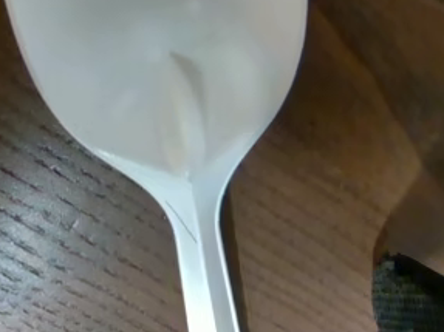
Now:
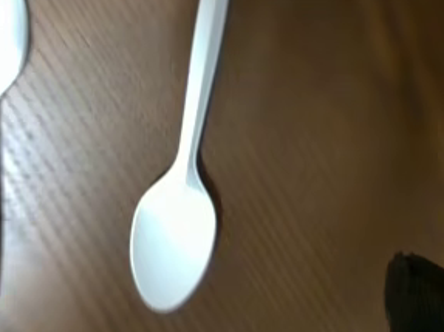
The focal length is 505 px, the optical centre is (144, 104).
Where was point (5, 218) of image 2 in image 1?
out of view
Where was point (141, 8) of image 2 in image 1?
out of view
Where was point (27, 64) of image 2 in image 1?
out of view
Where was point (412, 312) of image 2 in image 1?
on the gripper
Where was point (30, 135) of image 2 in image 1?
out of view
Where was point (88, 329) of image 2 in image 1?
out of view
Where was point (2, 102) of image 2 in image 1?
out of view
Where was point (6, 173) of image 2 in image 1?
out of view
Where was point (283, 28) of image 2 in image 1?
out of view
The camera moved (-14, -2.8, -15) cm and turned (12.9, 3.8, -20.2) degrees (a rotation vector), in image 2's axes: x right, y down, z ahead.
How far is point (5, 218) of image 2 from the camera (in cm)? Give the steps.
In image 1: out of view, so can't triangulate
Depth ≈ 23.5 cm
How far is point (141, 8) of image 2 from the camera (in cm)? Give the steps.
In image 1: out of view, so can't triangulate
Depth ≈ 21.2 cm
